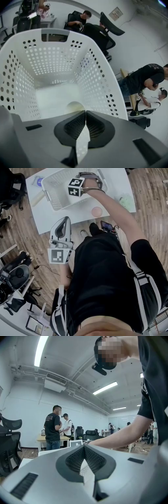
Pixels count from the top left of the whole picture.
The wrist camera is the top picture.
> I'm trying to tell which is farther from the camera, the point at (x=105, y=52) or the point at (x=122, y=64).
[1] the point at (x=105, y=52)
[2] the point at (x=122, y=64)
[1]
> So how far is the point at (x=121, y=59) from the point at (x=110, y=65)?
[1] 3.6 feet
[2] 2.0 feet
[2]
> depth of the point at (x=120, y=57)
[1] 5.7 feet
[2] 10.1 feet
[3] 18.2 feet
[1]
> How far off is the point at (x=121, y=59) from whoever took this picture?
[1] 23.6 feet
[2] 5.6 feet
[3] 11.5 feet
[4] 48.3 feet
[2]
> What's the distance to the point at (x=115, y=63) from the camera position?
[1] 6.5 feet
[2] 13.1 feet
[3] 18.7 feet
[4] 9.2 feet
[1]
> Work out how far the point at (x=105, y=52) is from the point at (x=115, y=63).
[1] 2.4 feet
[2] 3.8 feet
[1]
> dist the point at (x=122, y=64) to the point at (x=107, y=56)?
[1] 2.6 feet
[2] 1.8 feet
[3] 1.2 feet
[4] 0.8 feet
[1]
